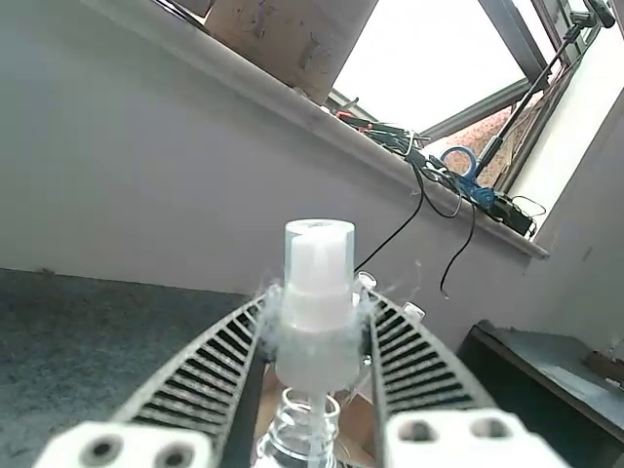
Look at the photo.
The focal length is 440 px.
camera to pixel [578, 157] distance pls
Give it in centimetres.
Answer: 106.4 centimeters
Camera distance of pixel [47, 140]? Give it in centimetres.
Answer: 37.4 centimeters
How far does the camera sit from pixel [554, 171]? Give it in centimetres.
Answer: 110.2 centimeters
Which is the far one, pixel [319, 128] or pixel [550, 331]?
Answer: Pixel [550, 331]
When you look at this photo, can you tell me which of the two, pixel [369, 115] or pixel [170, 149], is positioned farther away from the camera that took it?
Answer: Pixel [369, 115]
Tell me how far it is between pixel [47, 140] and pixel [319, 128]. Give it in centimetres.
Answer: 27.4 centimeters
